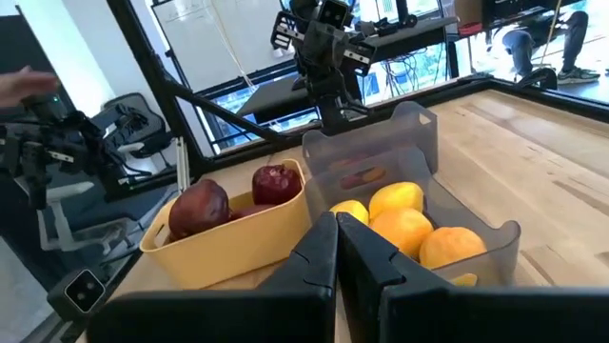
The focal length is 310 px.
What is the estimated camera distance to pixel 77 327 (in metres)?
0.372

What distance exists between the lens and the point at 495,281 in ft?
0.711

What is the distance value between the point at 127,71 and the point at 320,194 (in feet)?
12.488

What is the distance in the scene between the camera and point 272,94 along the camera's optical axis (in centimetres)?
119.5

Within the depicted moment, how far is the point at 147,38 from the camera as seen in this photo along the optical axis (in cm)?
67.4

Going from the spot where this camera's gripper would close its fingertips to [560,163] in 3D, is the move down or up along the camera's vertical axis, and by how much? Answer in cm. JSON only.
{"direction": "up", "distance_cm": 3.1}

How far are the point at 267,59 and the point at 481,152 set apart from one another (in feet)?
9.658

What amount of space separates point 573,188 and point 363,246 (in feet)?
1.238

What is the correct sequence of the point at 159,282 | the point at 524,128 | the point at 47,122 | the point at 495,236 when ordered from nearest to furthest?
the point at 495,236, the point at 159,282, the point at 524,128, the point at 47,122

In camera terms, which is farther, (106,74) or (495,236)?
(106,74)

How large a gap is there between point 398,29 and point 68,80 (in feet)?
10.736

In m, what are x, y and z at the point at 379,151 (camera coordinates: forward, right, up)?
(0.424, 0.093, 0.031)

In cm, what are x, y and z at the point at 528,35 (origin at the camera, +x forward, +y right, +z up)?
(240.7, 170.8, 108.1)

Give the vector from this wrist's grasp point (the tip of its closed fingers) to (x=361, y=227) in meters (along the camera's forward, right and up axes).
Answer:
(-0.018, 0.004, 0.003)

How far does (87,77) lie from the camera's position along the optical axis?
10.429 feet

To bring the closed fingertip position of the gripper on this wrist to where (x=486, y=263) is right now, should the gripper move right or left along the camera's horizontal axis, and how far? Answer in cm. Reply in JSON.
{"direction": "right", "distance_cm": 10.9}

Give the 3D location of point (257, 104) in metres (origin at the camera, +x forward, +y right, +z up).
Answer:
(1.118, -0.194, 0.249)

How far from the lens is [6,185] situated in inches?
65.21

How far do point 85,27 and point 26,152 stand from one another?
3514mm

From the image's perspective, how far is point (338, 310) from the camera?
285 millimetres

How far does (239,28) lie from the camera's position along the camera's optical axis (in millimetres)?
3004

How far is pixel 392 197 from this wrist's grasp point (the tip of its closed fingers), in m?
0.236

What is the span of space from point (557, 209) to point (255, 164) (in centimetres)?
58.0

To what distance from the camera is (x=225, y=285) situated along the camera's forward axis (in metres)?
0.368

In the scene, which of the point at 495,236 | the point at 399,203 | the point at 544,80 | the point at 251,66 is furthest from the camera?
the point at 251,66

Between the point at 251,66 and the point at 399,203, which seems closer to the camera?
the point at 399,203

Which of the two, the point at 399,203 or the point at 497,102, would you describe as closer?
the point at 399,203
